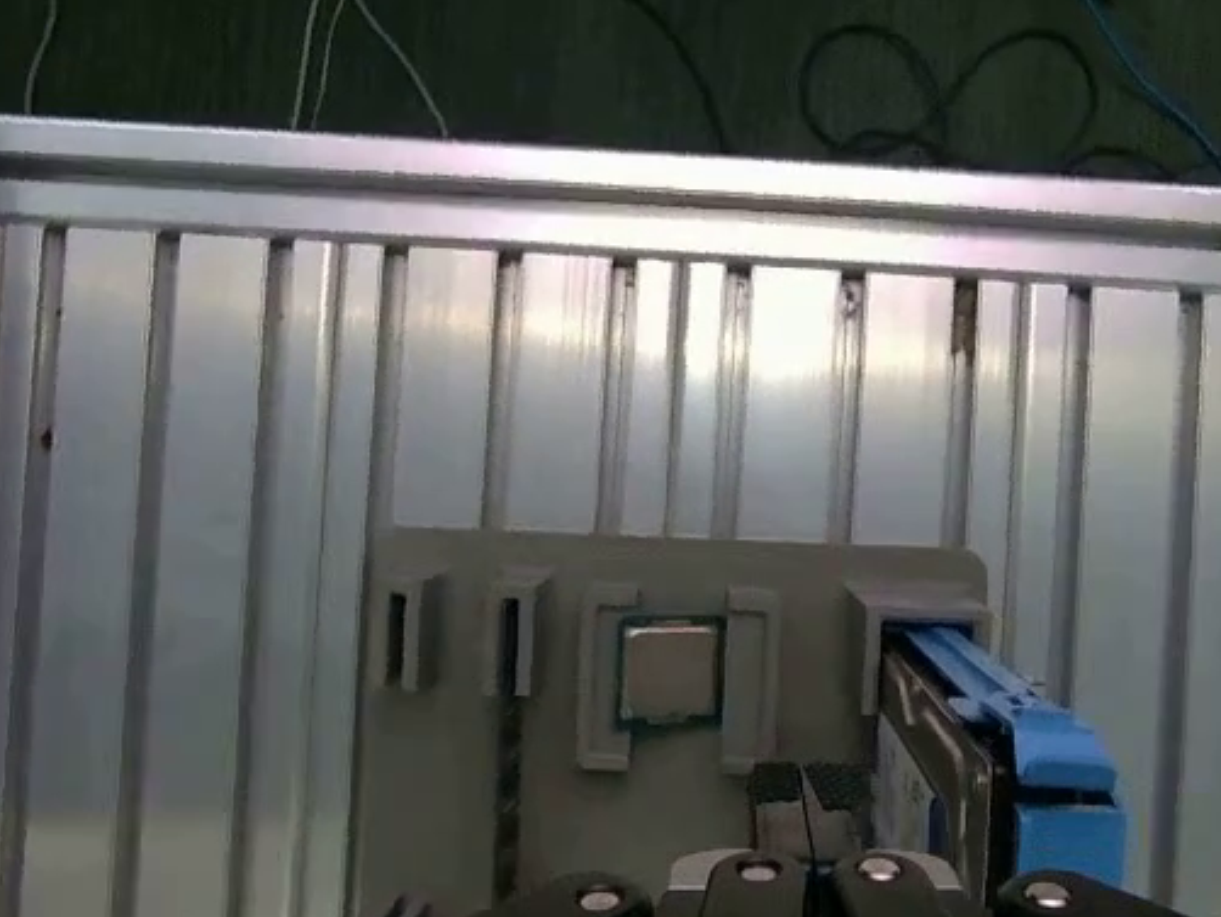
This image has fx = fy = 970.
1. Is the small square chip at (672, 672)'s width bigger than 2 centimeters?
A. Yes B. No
A. Yes
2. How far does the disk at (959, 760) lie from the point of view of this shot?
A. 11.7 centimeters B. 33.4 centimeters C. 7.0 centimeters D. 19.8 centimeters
D. 19.8 centimeters
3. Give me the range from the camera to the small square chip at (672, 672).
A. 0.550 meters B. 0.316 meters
B. 0.316 meters
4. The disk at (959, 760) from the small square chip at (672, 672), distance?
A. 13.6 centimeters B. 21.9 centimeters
A. 13.6 centimeters
